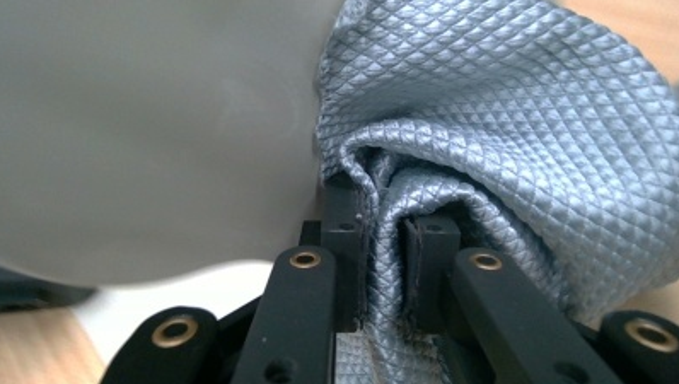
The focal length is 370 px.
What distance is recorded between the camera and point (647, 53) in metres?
0.184

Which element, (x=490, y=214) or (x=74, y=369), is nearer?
(x=490, y=214)

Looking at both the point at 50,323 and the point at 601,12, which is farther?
the point at 601,12

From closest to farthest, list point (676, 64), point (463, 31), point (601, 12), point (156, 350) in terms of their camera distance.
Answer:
1. point (156, 350)
2. point (463, 31)
3. point (676, 64)
4. point (601, 12)

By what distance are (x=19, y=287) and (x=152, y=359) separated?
0.444 feet

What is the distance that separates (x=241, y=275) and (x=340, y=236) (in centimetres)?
10.0

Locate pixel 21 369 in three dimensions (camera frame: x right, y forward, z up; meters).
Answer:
(-0.135, 0.159, -0.076)

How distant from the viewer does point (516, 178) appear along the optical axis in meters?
0.079

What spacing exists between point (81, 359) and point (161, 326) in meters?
0.136

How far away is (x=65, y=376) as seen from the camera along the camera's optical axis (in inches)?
6.06

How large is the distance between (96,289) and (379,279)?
14.9cm

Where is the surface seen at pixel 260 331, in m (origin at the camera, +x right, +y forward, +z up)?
(-0.012, 0.054, -0.020)

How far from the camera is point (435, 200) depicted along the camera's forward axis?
86mm

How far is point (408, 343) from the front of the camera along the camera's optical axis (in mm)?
85

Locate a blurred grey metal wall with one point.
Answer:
(145,123)

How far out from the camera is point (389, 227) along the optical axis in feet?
0.281

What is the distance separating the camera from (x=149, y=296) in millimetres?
165

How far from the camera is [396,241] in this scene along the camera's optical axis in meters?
0.086
